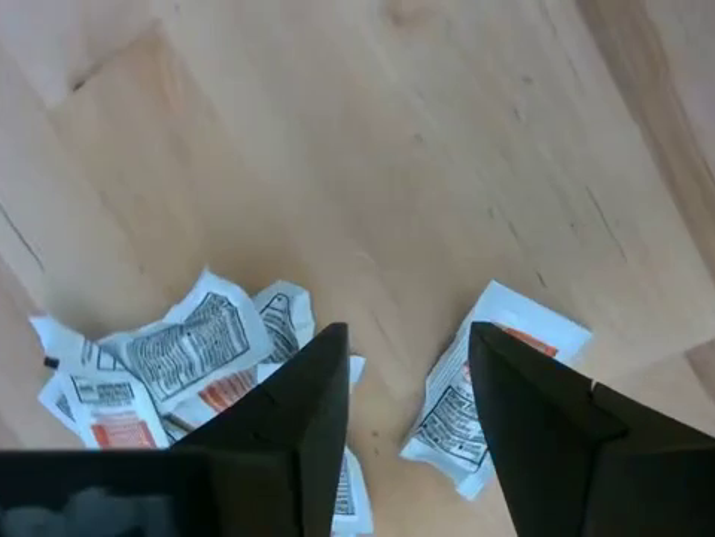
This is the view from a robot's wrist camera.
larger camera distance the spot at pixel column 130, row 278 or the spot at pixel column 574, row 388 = the spot at pixel column 130, row 278
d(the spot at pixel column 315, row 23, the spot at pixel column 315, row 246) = 5.6 cm
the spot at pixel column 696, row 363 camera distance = 11.9 cm
